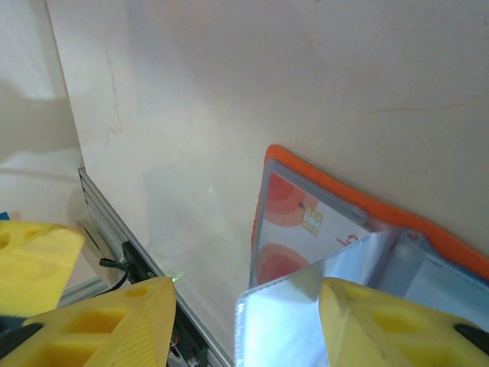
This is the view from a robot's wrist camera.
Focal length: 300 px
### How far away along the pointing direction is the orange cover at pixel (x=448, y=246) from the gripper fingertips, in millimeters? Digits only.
7

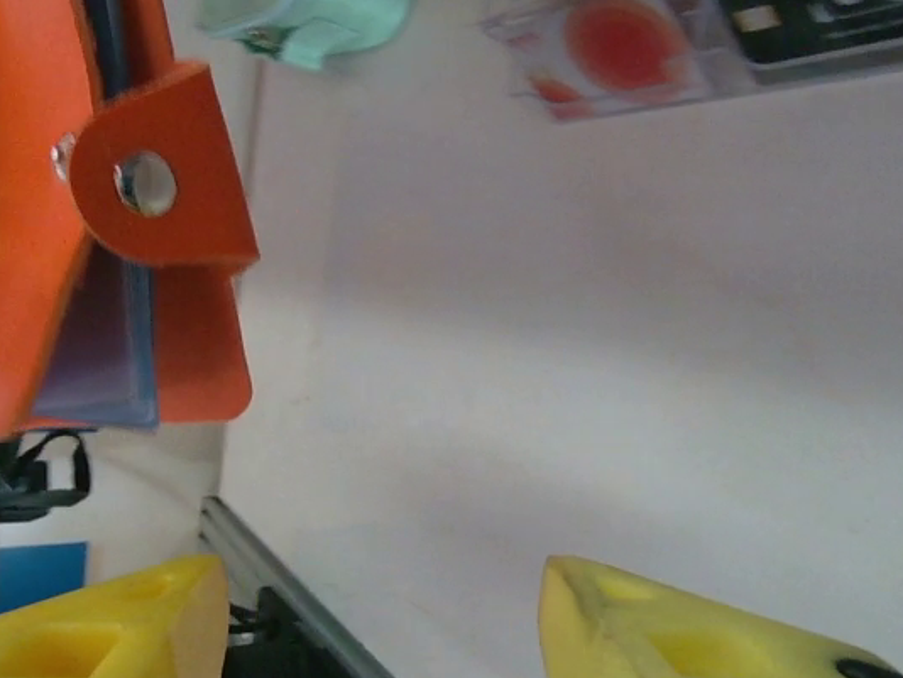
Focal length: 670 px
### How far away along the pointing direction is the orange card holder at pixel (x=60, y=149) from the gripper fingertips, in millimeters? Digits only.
42

